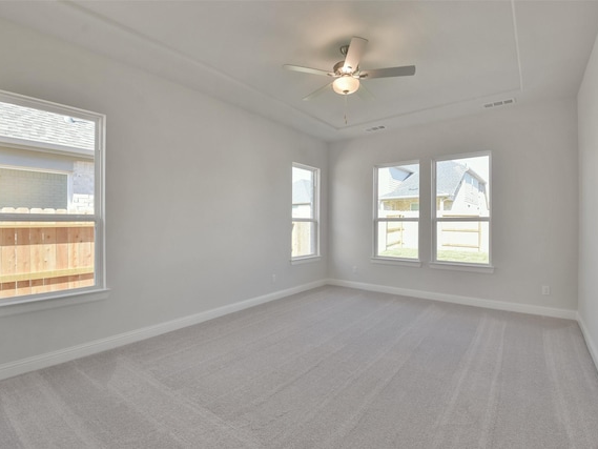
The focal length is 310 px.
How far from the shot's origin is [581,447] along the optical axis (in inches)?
66.2

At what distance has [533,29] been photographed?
8.26ft

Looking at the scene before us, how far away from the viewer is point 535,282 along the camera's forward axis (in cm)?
408

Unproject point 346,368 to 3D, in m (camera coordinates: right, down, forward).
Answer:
(0.42, 1.25, 2.65)

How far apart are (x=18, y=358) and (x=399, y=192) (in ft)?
17.0

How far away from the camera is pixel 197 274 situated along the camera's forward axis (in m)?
3.91

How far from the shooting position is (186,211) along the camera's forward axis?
3787mm

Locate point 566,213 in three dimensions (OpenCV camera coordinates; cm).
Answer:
(348, -14, 386)

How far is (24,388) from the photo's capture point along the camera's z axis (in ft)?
7.83

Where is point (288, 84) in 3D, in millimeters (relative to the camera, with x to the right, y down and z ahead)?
(-121, -1669, 3663)

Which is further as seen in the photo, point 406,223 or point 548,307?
point 406,223

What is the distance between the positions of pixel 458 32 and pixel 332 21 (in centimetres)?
111

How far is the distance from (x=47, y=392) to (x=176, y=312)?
1.42 meters

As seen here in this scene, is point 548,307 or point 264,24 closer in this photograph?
point 264,24

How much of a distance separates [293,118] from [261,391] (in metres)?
3.84

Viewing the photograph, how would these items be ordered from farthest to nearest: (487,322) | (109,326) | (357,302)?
(357,302) → (487,322) → (109,326)

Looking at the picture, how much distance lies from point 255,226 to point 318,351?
7.43 feet

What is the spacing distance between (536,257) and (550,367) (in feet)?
6.49

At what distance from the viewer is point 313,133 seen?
557cm

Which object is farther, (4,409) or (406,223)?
(406,223)

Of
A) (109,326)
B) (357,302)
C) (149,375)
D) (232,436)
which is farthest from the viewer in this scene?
(357,302)

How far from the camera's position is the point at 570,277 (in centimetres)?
385

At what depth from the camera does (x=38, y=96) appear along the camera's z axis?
271cm
